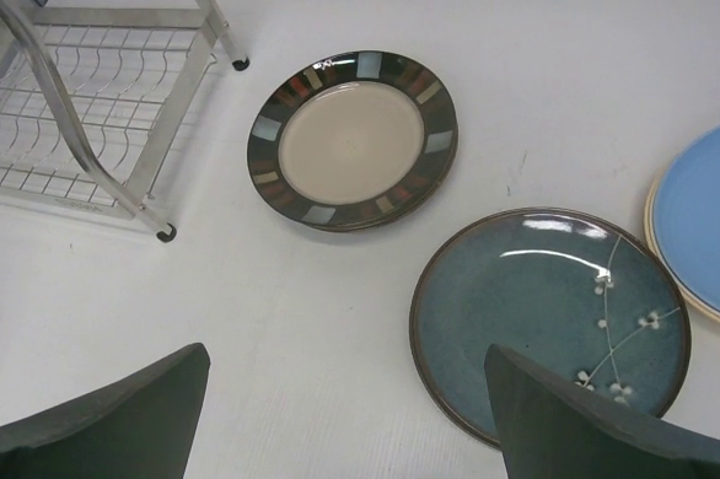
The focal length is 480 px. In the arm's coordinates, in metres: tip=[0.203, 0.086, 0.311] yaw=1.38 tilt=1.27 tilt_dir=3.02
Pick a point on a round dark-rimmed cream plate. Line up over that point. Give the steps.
Round dark-rimmed cream plate: pixel (352, 144)
Where the gripper would land: (424, 443)
Error right in the image: about -0.056 m
Error up in the image: about 0.308 m
Image right, in the arm's axes = (cos(yaw), sin(yaw)) = (cos(1.38), sin(1.38)) = (0.190, 0.982)
Image up, in the arm's axes = (-sin(yaw), cos(yaw)) = (-0.982, 0.190)
Move = error right * image right + error up * image up = -0.056 * (0.190, 0.982) + 0.308 * (-0.982, 0.190) = (-0.313, 0.004) m
Target = tip + move = (0.203, 0.086) + (-0.313, 0.004) = (-0.110, 0.090) m
Distance to move = sqrt((-0.313)^2 + 0.004^2) = 0.313 m
Already lined up (within 0.02 m)? 0.313 >= 0.02, so no
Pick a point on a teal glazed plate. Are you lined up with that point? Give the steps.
Teal glazed plate: pixel (554, 285)
Where the gripper would land: (424, 443)
Error right in the image: about 0.126 m
Error up in the image: about 0.130 m
Image right, in the arm's axes = (cos(yaw), sin(yaw)) = (cos(1.38), sin(1.38)) = (0.190, 0.982)
Image up, in the arm's axes = (-sin(yaw), cos(yaw)) = (-0.982, 0.190)
Move = error right * image right + error up * image up = 0.126 * (0.190, 0.982) + 0.130 * (-0.982, 0.190) = (-0.104, 0.148) m
Target = tip + move = (0.203, 0.086) + (-0.104, 0.148) = (0.099, 0.234) m
Distance to move = sqrt((-0.104)^2 + 0.148^2) = 0.181 m
Lined up (within 0.02 m)? 0.181 >= 0.02, so no
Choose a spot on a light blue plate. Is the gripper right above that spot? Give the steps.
Light blue plate: pixel (696, 202)
Where the gripper would land: (424, 443)
Error right in the image: about 0.252 m
Error up in the image: about 0.195 m
Image right, in the arm's axes = (cos(yaw), sin(yaw)) = (cos(1.38), sin(1.38)) = (0.190, 0.982)
Image up, in the arm's axes = (-sin(yaw), cos(yaw)) = (-0.982, 0.190)
Move = error right * image right + error up * image up = 0.252 * (0.190, 0.982) + 0.195 * (-0.982, 0.190) = (-0.144, 0.285) m
Target = tip + move = (0.203, 0.086) + (-0.144, 0.285) = (0.059, 0.371) m
Distance to move = sqrt((-0.144)^2 + 0.285^2) = 0.319 m
Lined up (within 0.02 m)? 0.319 >= 0.02, so no
